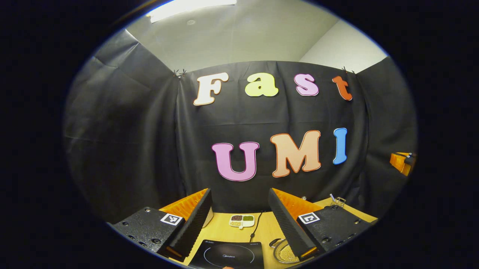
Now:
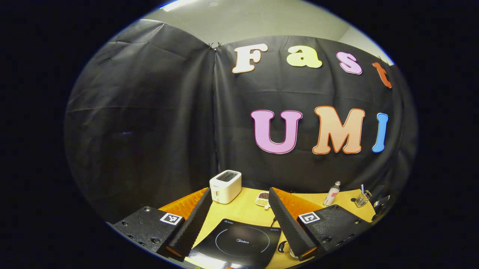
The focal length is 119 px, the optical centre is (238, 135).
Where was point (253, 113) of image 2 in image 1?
[213, 147]
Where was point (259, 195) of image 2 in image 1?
[232, 218]
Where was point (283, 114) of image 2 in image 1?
[241, 146]
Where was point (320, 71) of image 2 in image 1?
[276, 99]
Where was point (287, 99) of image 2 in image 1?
[245, 130]
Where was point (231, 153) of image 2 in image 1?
[198, 183]
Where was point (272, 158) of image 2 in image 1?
[236, 185]
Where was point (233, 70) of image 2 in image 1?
[194, 102]
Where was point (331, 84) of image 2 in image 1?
[287, 112]
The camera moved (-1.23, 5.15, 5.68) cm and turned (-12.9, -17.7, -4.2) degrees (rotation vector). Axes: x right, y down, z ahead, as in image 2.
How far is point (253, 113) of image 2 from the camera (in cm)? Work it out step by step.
Same point in image 1: (213, 147)
Lens distortion: small
Without the rotation = (213, 147) rotated by (12.9, 17.7, 4.2) degrees = (250, 119)
Shift in y = 119 − 113 = 6 px, too small to triangulate
Depth by eye ≈ 73.1 cm
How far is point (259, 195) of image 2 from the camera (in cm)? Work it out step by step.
Same point in image 1: (232, 218)
Lens distortion: too large to triangulate
Depth by eye ≈ 66.4 cm
